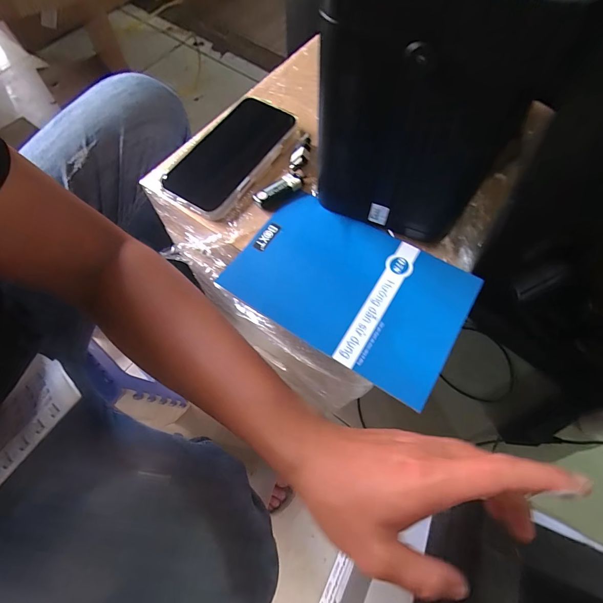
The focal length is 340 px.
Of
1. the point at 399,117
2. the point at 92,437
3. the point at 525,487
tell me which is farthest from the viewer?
the point at 92,437

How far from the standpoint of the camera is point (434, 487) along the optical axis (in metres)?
0.190

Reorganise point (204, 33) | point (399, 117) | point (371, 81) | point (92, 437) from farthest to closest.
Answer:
point (204, 33) > point (92, 437) > point (399, 117) > point (371, 81)

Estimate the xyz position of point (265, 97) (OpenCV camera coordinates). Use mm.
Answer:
(-44, -249, 410)

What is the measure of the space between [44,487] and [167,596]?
5.60 inches

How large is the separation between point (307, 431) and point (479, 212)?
27.2cm

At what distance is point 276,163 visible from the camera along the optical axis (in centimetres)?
37.1

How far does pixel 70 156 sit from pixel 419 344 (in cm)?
49.3

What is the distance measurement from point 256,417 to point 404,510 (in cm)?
10.9

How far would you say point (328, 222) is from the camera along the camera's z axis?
34.0 centimetres

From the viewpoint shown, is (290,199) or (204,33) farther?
(204,33)

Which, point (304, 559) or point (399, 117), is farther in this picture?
point (304, 559)

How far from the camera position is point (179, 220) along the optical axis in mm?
373

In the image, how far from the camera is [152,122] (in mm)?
478

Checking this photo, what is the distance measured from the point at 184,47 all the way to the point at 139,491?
1596mm

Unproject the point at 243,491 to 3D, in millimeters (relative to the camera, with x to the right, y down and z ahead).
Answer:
(-52, 170, 301)

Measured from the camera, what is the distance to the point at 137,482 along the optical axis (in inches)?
10.92

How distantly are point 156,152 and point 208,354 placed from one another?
380mm

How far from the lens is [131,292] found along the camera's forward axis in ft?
0.900

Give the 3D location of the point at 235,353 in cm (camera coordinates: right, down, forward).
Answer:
(-5.3, 4.2, 26.9)

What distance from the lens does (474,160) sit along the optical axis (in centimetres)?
35.2

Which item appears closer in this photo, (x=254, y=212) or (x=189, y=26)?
(x=254, y=212)

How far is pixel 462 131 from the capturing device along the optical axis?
0.309 metres
